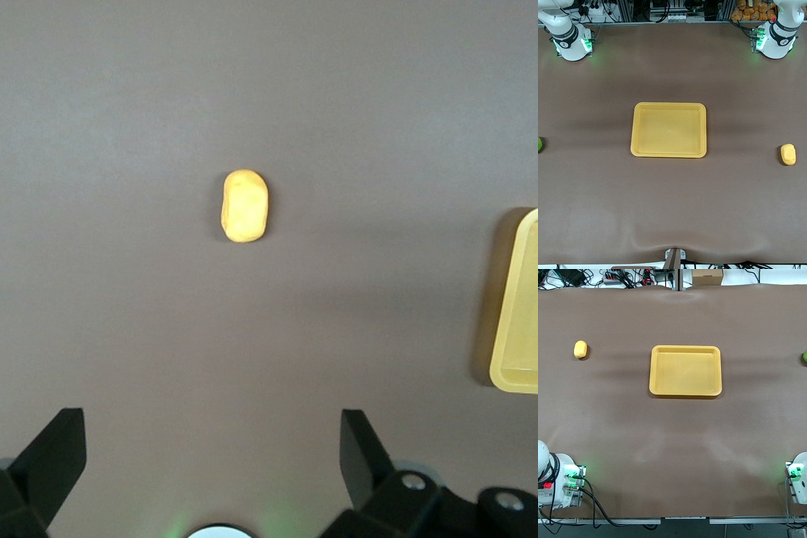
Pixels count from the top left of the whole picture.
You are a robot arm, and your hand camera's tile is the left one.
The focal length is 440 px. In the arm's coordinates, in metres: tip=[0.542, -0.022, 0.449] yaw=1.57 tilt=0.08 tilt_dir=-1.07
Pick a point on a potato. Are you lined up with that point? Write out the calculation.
Potato: pixel (247, 205)
Spot straight below the gripper: (255, 277)
Gap right in the image ≈ -0.007 m
Gap up in the image ≈ 0.099 m
Image right, in the arm's axes = (cos(yaw), sin(yaw)) = (cos(1.57), sin(1.57)) = (0.001, 1.000)
Image up, in the arm's axes = (-sin(yaw), cos(yaw)) = (-1.000, 0.001)
Move = gap right * image right + gap up * image up = -0.007 * (0.001, 1.000) + 0.099 * (-1.000, 0.001) = (-0.099, -0.007) m
Target = tip + move = (0.542, -0.022) + (-0.099, -0.007) = (0.443, -0.029) m
Distance to move = sqrt((-0.099)^2 + (-0.007)^2) = 0.099 m
Lined up (within 0.02 m)? 0.099 >= 0.02, so no
